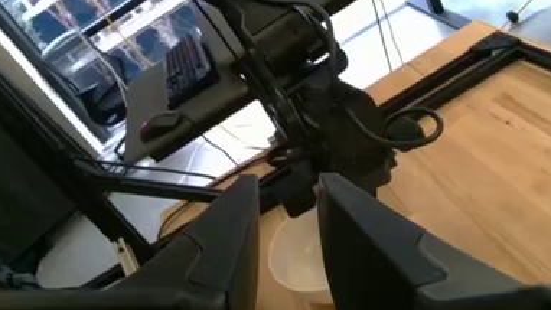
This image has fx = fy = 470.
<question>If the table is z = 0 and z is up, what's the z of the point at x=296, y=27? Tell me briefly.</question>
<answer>Its height is 32.9 cm.</answer>
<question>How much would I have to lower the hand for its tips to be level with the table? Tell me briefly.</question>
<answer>The tips are 43.5 cm up.</answer>
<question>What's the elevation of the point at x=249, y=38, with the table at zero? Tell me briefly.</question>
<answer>It's 34.3 cm up.</answer>
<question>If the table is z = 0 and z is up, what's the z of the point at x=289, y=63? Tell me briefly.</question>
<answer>Its height is 30.1 cm.</answer>
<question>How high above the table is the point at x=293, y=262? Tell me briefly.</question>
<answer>It's 5.3 cm up.</answer>
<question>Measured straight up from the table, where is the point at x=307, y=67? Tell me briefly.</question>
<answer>It's 29.1 cm up.</answer>
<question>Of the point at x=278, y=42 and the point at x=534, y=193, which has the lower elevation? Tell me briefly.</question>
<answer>The point at x=534, y=193 is lower.</answer>
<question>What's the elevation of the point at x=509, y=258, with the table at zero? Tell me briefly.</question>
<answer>It's 0.0 cm up.</answer>
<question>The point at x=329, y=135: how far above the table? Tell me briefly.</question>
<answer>It's 24.2 cm up.</answer>
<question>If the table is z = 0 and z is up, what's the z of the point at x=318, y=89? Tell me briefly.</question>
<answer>Its height is 28.7 cm.</answer>
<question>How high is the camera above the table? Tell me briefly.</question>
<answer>It's 50.2 cm up.</answer>
